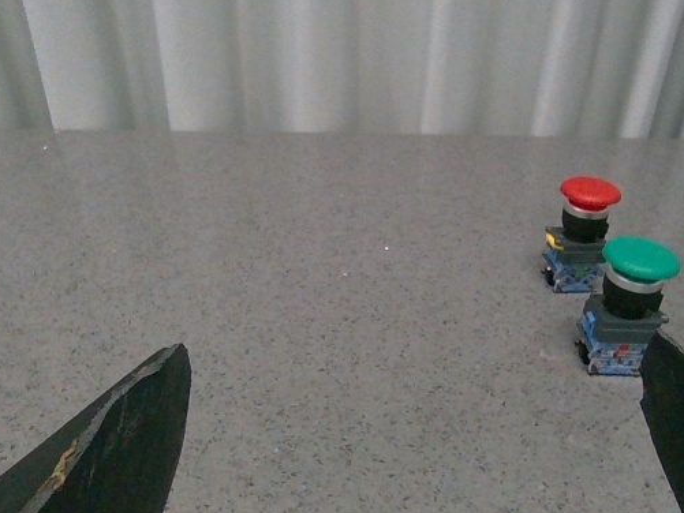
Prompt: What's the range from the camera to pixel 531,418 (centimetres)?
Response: 28.2 centimetres.

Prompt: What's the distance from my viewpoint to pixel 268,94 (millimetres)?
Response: 672 millimetres.

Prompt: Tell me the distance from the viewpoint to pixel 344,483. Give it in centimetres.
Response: 24.9 centimetres.

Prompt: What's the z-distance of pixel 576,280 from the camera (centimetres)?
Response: 37.6 centimetres.

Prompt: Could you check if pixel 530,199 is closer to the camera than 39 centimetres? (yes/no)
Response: No.

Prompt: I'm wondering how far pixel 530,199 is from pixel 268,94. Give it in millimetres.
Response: 345 millimetres.

